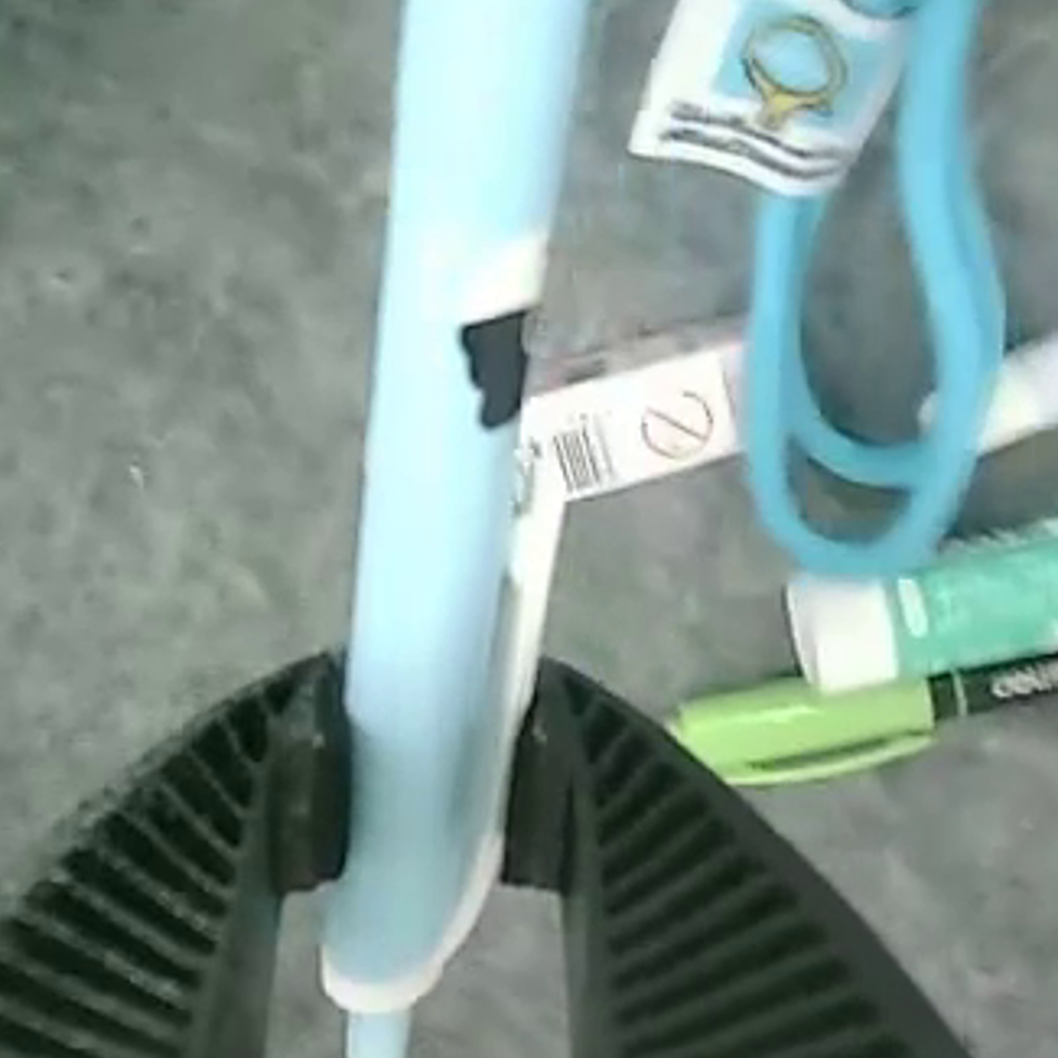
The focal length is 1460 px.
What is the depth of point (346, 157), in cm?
20.8
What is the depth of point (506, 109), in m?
0.10
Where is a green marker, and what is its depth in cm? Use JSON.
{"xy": [779, 734], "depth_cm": 22.9}
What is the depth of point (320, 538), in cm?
22.6
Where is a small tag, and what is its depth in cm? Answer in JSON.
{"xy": [773, 83], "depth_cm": 20.3}
